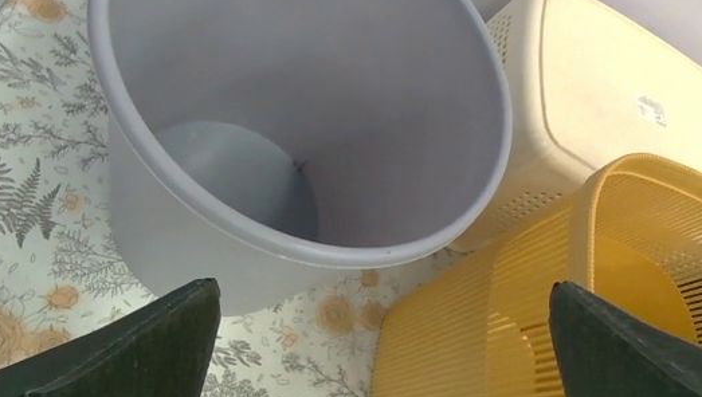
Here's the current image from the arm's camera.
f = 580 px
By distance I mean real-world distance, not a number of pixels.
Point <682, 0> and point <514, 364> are 49.4 cm apart.
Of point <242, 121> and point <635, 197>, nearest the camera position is point <635, 197>.
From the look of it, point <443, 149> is 40.1 cm from the camera.
